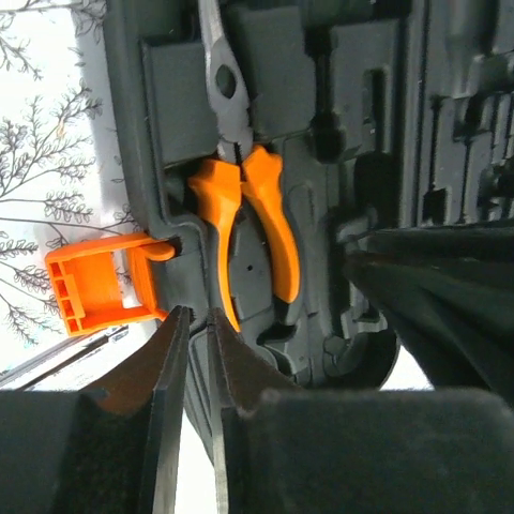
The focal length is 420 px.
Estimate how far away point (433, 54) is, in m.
0.220
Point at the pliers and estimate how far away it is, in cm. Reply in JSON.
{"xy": [244, 170], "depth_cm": 17.2}
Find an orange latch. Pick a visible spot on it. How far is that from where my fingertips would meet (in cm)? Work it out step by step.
Where the fingertips would meet: at (195, 314), depth ≈ 14.9 cm
Orange latch: at (80, 268), depth ≈ 16.3 cm
Forward = object depth − fingertip depth = 16.3 − 14.9 = 1.4 cm
Right of the fingertips ≈ -4.5 cm
Down from the fingertips ≈ -1.6 cm
Total distance = √(forward² + right² + down²) = √(1.4² + (-4.5)² + (-1.6)²) = 5.0 cm
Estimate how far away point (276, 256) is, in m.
0.198
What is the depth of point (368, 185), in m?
0.228
